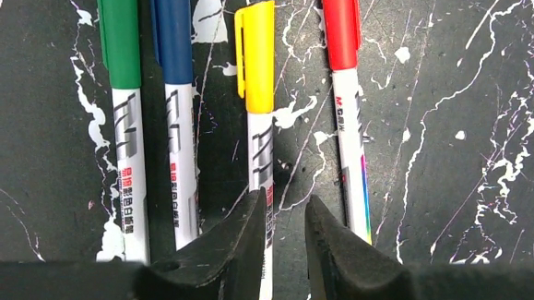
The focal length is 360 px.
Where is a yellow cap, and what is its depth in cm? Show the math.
Location: (255, 20)
Opposite edges: (254, 113), (255, 4)
Apparent size = sqrt((255 - 254)**2 + (113 - 4)**2) = 109 px
Actual size ~ 3.9 cm
Distance from the camera = focal length * actual size / apparent size = 360 * 3.9 / 109 = 12.9 cm
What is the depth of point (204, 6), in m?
0.14
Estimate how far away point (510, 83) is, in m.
0.16
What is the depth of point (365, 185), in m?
0.16
